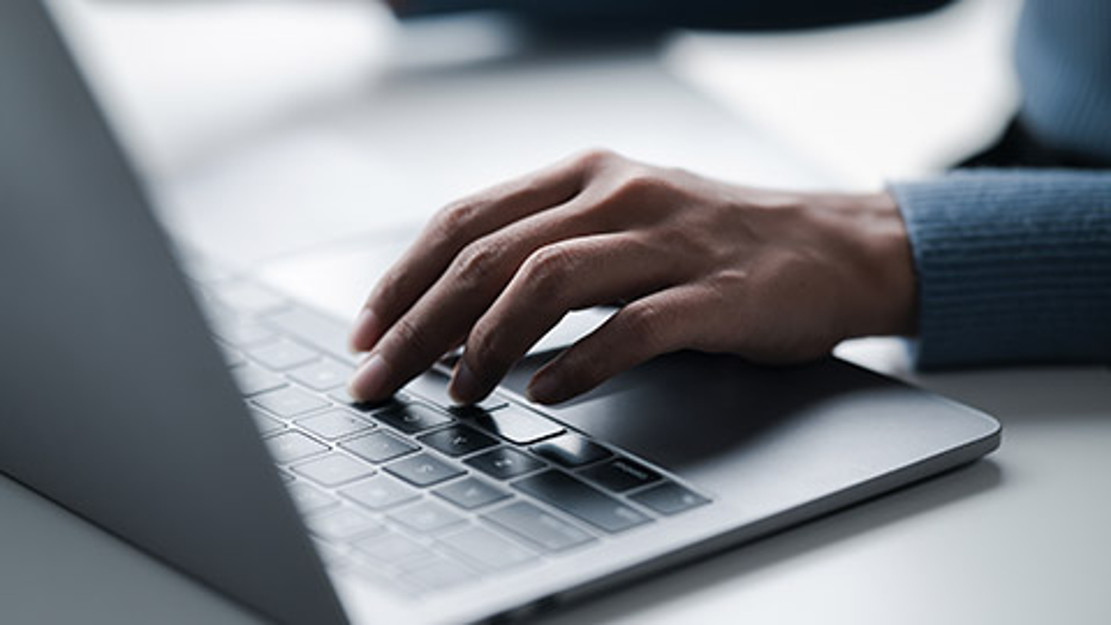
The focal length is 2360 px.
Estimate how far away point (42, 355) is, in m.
0.704
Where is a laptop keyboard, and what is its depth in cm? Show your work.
Pixel: (422, 461)
Endpoints: (214, 332), (663, 521)
Apparent size = √((663 − 214)² + (521 − 332)²) = 487 px
Real size ≈ 15.2 cm
Distance = focal length × real size ÷ apparent size = 2360 × 15.2 ÷ 487 = 73.7 cm
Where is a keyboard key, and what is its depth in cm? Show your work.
Pixel: (582, 501)
Endpoints: (519, 480), (642, 524)
Apparent size = √((642 − 519)² + (524 − 480)²) = 131 px
Real size ≈ 4.0 cm
Distance = focal length × real size ÷ apparent size = 2360 × 4.0 ÷ 131 = 72.1 cm
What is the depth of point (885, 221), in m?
0.891
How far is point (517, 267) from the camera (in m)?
0.802
